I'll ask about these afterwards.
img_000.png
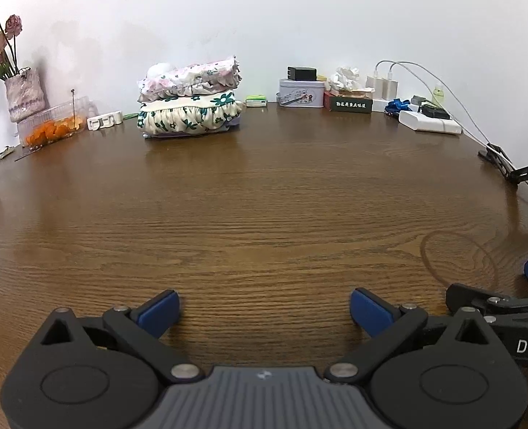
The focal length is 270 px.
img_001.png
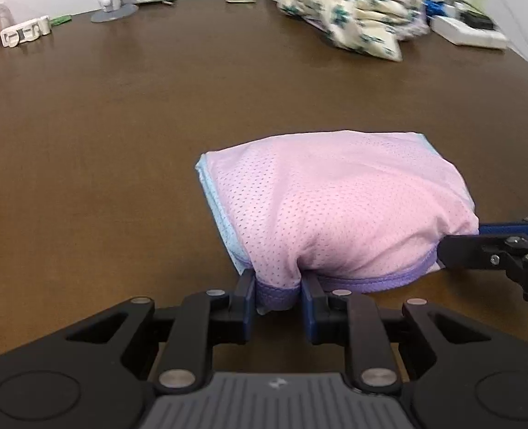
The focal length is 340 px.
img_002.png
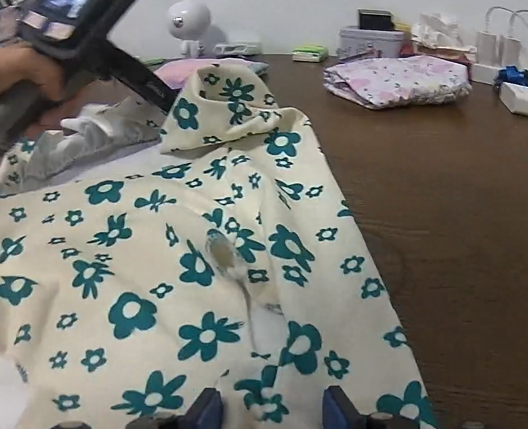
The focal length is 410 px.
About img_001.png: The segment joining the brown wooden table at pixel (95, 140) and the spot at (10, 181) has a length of 84 millimeters.
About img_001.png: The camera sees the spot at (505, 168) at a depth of 251 millimeters.
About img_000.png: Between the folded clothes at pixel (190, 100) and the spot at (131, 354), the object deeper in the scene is the folded clothes at pixel (190, 100).
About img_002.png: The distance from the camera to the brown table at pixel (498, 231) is 258 millimeters.
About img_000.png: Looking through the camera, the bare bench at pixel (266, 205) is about 250 millimeters away.
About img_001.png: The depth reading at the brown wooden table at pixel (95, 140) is 257 millimeters.
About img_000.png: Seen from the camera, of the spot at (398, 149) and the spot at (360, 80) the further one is the spot at (360, 80).
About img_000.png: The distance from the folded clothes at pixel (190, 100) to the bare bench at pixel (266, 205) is 251 millimeters.
